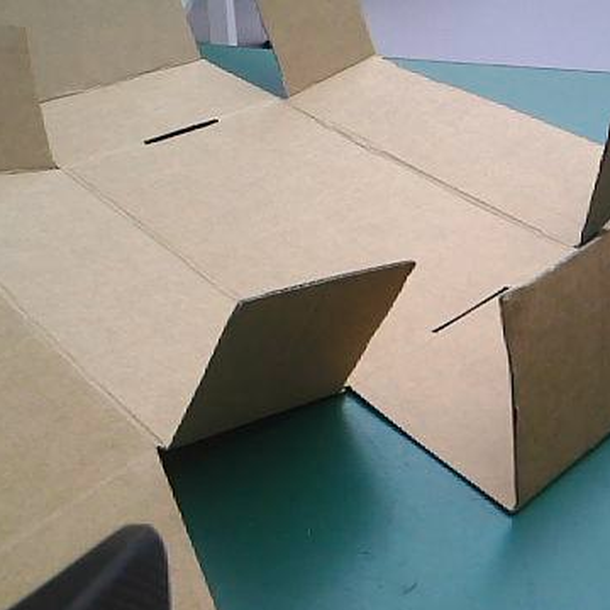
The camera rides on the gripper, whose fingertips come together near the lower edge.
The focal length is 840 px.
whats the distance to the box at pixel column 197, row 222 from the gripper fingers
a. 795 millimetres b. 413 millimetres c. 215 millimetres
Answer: b
